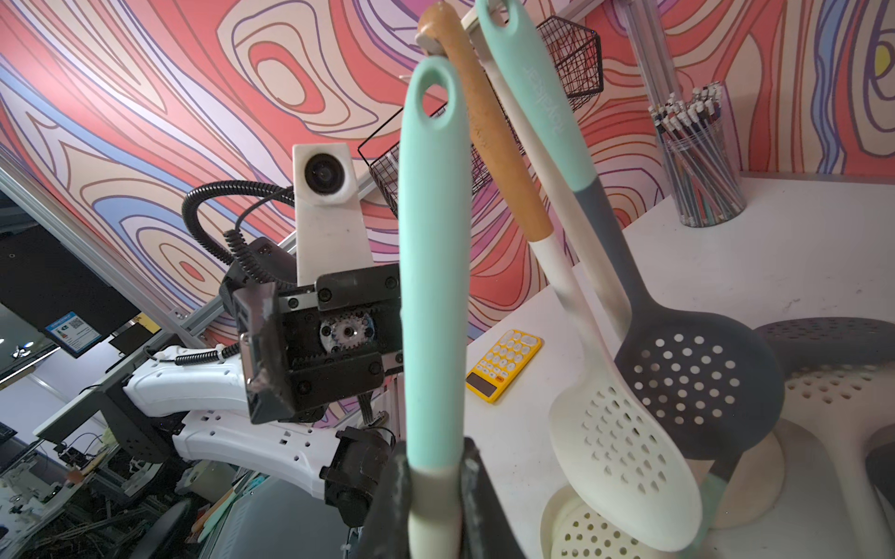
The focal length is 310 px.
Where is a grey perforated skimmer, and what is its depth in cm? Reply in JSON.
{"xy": [698, 383], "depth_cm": 23.5}
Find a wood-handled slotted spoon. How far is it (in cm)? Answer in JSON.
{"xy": [625, 460], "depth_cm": 24.0}
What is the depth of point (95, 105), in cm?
49.6
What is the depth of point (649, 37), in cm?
57.0
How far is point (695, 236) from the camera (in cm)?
51.4
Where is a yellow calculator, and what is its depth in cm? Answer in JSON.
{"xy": [504, 362], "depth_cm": 54.5}
